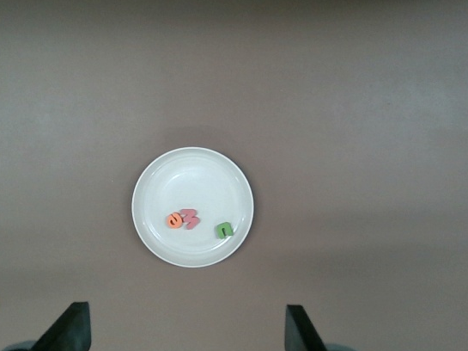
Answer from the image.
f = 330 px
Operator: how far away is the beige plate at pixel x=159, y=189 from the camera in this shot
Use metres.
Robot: 0.553 metres
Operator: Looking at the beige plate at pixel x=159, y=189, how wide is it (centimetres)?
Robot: 19.8 centimetres
